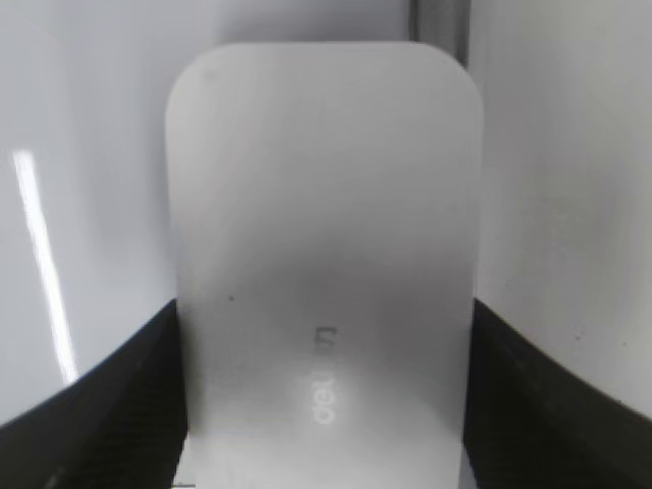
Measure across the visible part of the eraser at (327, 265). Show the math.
Actual size ≈ 6.0 cm
Edge pixels: (178, 265), (474, 265)
Size in pixels = 474 − 178 = 296 px
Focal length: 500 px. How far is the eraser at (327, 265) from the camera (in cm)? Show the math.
Depth = focal length × actual size ÷ size in pixels = 500 × 6.0 ÷ 296 = 10.1 cm
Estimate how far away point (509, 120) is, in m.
0.143
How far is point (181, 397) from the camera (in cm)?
10.3
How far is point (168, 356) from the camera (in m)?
0.095
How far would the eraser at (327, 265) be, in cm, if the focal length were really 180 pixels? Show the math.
Depth = focal length × actual size ÷ size in pixels = 180 × 6.0 ÷ 296 = 3.6 cm
